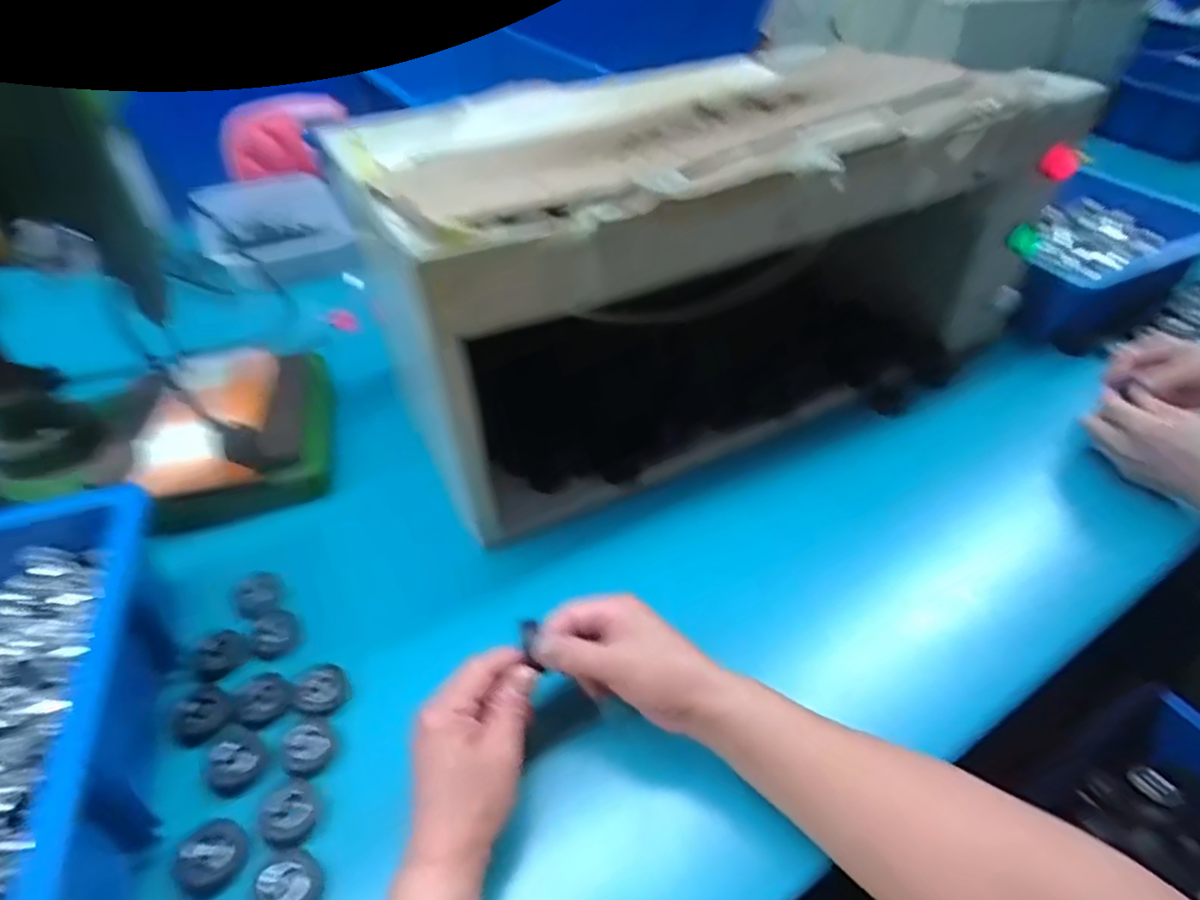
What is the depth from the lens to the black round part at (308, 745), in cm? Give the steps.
Opposite edges: (307, 721), (307, 777)
Actual size parallel to the image plane ≈ 3.7 cm
Size in pixels = 777 − 721 = 56 px
Focal length ≈ 640 px
Distance = focal length × actual size / size in pixels = 640 × 3.7 / 56 = 42.3 cm
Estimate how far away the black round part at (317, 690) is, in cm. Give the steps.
Opposite edges: (294, 690), (349, 689)
Actual size parallel to the image plane ≈ 3.9 cm
Size in pixels = √((349 − 294)² + (690 − 689)²) = 55 px
Distance = focal length × actual size / size in pixels = 640 × 3.9 / 55 = 45.4 cm
